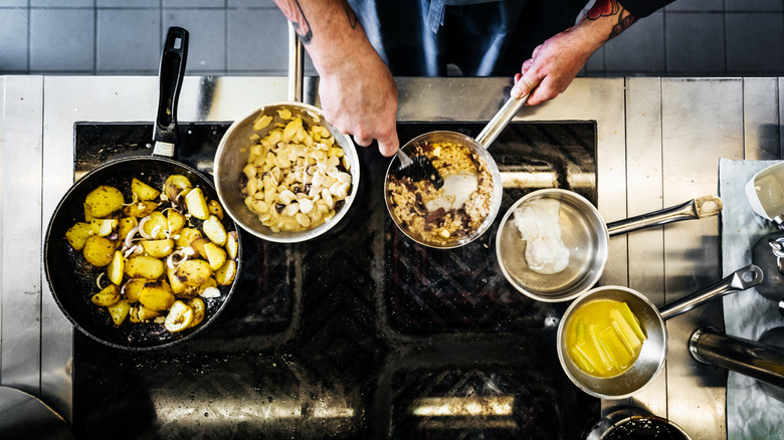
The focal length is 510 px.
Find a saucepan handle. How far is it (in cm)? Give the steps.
Position in the image: (668, 215)
Edges: (607, 229), (721, 202)
Apparent size = √((721 − 607)² + (229 − 202)²) = 117 px
Actual size ≈ 15.5 cm
Distance = focal length × actual size ÷ apparent size = 510 × 15.5 ÷ 117 = 67.6 cm
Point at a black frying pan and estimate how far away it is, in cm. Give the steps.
Position in the image: (122, 175)
Edges: (94, 338), (182, 30)
Apparent size = √((182 − 94)² + (338 − 30)²) = 320 px
Actual size ≈ 44.1 cm
Distance = focal length × actual size ÷ apparent size = 510 × 44.1 ÷ 320 = 70.3 cm
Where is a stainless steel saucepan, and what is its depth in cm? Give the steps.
Position in the image: (578, 241)
Edges: (500, 265), (719, 199)
Apparent size = √((719 − 500)² + (265 − 199)²) = 229 px
Actual size ≈ 32.8 cm
Distance = focal length × actual size ÷ apparent size = 510 × 32.8 ÷ 229 = 73.0 cm
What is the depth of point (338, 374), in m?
0.74
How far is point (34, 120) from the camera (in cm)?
73.9
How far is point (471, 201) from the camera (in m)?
0.71
